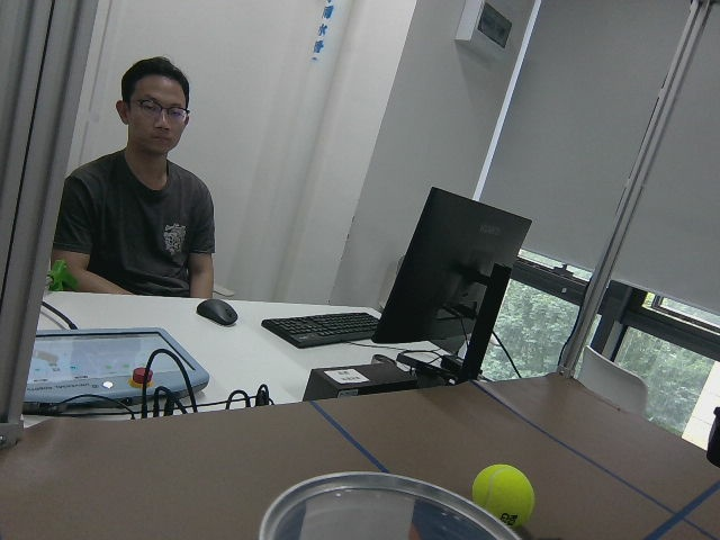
Tell me the distance between the camera and the spot at x=577, y=524. (in cm) Return JSON.
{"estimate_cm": 65.1}

Work out how far the spot at x=491, y=288 is from the camera's viewpoint. (in cm) Return JSON.
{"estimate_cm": 113.0}

Give me the direct distance from the spot at x=642, y=459 to the spot at x=491, y=288. (in cm) Return JSON.
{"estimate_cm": 42.2}

Checking: how far is the spot at x=178, y=264 from my camera right now in cm? Return JSON.
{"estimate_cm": 164.5}

Are the camera and the spot at x=642, y=459 less than 50 cm apart? Return JSON.
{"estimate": false}

Is distance camera to the spot at x=183, y=403 smaller than 170 cm? Return JSON.
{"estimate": true}

Is the spot at x=21, y=57 more in the foreground than the spot at x=512, y=521? Return JSON.
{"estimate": true}

I'd like to know the distance between the spot at x=577, y=524 and the spot at x=21, y=57. (in cm) Return JSON.
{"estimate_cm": 76.3}

